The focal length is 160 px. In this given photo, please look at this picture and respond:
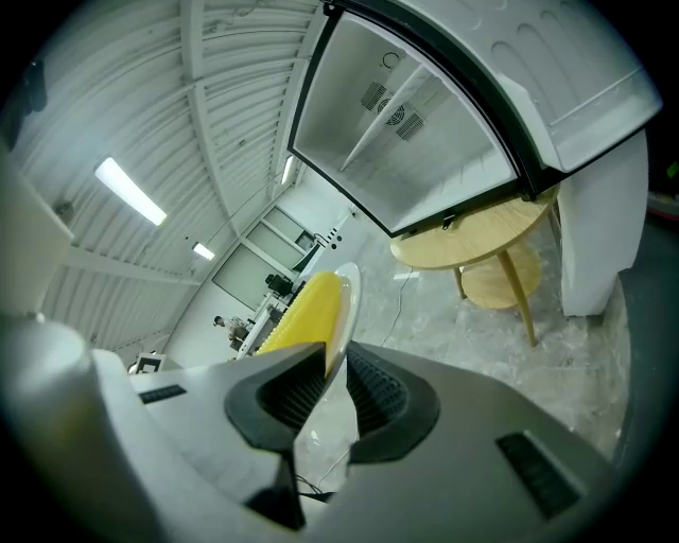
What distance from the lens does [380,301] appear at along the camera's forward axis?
159.4 centimetres

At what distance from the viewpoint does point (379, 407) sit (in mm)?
70

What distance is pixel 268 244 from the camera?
522.5cm

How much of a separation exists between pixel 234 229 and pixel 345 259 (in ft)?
11.584

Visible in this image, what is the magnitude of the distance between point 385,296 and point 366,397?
1579mm

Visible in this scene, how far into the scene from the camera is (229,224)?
3.767 m

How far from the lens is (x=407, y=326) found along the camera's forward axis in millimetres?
1122

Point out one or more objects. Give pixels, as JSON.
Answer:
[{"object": "plate", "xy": [342, 315]}]

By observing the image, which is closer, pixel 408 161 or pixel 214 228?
pixel 408 161

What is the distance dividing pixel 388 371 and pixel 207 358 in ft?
19.947

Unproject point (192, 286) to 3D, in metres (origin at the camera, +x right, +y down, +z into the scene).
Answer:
(-4.165, 0.518, 3.617)

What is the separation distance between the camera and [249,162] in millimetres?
2794

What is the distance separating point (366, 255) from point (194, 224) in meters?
3.407

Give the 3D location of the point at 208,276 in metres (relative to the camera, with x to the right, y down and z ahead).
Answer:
(-4.153, 0.241, 4.284)

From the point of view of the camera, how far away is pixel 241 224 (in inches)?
173.48

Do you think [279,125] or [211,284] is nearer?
[279,125]

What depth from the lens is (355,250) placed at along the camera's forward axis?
3.023 meters

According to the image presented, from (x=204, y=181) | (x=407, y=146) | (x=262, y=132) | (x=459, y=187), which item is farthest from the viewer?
(x=262, y=132)
